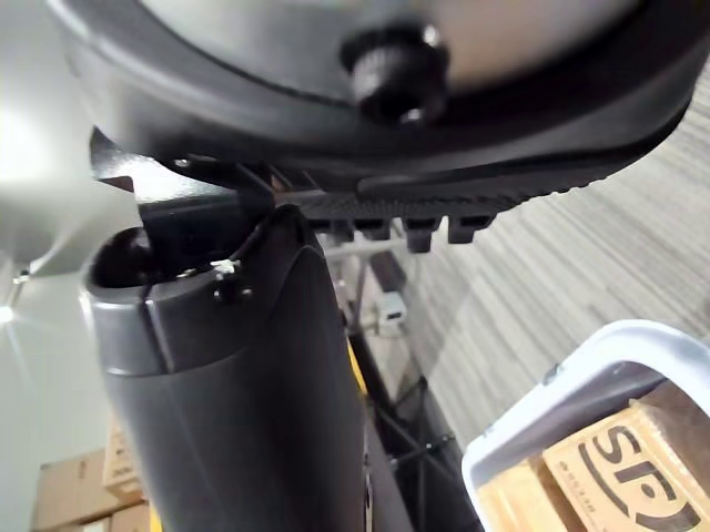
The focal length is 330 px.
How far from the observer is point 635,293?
713 millimetres

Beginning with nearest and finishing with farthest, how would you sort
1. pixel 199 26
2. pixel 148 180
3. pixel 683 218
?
pixel 199 26 < pixel 148 180 < pixel 683 218

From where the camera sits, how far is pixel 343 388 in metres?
0.081

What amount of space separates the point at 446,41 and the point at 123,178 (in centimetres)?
6.5

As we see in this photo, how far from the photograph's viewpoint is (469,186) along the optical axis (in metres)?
0.073

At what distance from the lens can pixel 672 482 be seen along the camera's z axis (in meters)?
0.204

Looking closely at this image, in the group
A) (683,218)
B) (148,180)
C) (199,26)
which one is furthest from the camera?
(683,218)

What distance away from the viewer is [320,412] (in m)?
0.072

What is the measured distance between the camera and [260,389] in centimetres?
6.1

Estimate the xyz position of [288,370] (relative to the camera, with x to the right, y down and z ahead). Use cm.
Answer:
(-1.4, 1.9, 6.5)

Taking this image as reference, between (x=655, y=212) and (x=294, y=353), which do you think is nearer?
(x=294, y=353)

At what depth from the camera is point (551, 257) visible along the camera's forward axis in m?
0.880

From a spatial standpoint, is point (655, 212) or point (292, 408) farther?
point (655, 212)

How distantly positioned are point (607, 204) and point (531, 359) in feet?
1.686

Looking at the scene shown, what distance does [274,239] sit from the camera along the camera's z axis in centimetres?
6.4

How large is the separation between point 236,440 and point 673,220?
830mm

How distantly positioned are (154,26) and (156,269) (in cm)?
4.2

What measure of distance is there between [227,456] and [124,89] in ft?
0.209

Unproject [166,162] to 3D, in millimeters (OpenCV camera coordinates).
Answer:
(-37, -21, 63)

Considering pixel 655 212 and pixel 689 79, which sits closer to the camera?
pixel 689 79

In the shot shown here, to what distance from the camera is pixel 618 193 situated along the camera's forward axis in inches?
27.41

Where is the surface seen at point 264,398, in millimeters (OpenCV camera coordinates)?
(-18, 23, 62)

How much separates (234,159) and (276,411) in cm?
4.7
